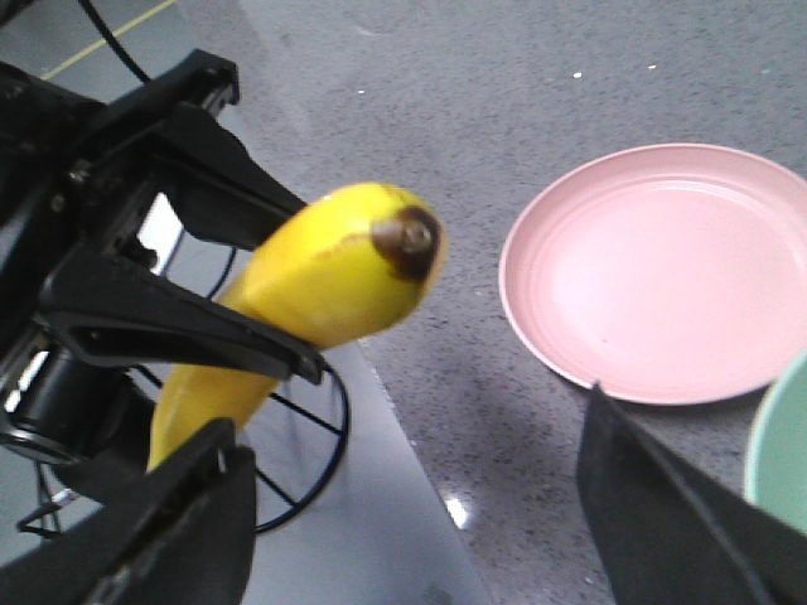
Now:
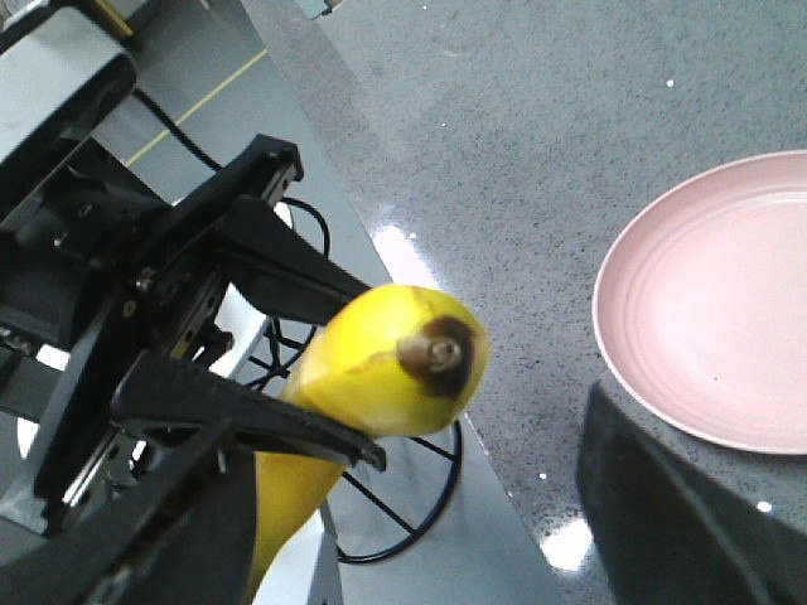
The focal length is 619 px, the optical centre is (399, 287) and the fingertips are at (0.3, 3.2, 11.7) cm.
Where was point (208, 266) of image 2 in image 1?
[139, 174]
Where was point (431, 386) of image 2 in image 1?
[401, 269]
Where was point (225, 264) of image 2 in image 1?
[158, 173]
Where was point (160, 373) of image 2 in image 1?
[96, 268]
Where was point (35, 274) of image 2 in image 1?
out of view
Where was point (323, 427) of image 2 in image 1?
[265, 334]
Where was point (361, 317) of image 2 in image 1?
[330, 209]
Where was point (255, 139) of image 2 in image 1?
[192, 53]
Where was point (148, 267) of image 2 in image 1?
[82, 160]
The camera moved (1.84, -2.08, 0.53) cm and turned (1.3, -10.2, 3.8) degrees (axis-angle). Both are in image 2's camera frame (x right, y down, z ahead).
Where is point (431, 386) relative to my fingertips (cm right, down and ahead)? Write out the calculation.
In image 1: (401, 269)
Lens distortion: small
Without the rotation = (401, 269) rotated by (-1.3, 10.2, -3.8) degrees = (512, 279)
Shift in y = 279 - 386 = -107 px
Pixels from centre = 279 - 287 = -8 px
Depth = (focal length × move down - pixels from centre × move ahead) / shift = (619 × (-2.08) - (-8) × 0.53) / (-107) = (-1287.52 - (-4.24)) / (-107) = -1283.28 / (-107) = 12.0 cm
Right of the camera = (x - centre x) × depth / focal length = (431 - 399) × 12.0 / 619 = 0.6 cm
Down from the camera = (y - centre y) × depth / focal length = (386 - 287) × 12.0 / 619 = 1.9 cm
From the fingertips = (right, down, depth) - fingertips = (0.6, 1.9, 12.0) - (0.3, 3.2, 11.7) = (0.3, -1.3, 0.3) cm
If I closed now, would that point be between the fingertips? maybe
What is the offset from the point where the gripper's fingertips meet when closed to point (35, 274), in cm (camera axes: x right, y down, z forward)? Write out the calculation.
In image 1: out of view, so can't triangulate
Estimated depth ≈ 19.2 cm
Right of the camera ≈ -11.1 cm
Down from the camera ≈ -0.4 cm
From the fingertips = (right, down, depth) - fingertips = (-11.1, -0.4, 19.2) - (0.3, 3.2, 11.7) = (-11.4, -3.6, 7.5) cm
If I closed now, would that point be between the fingertips? no
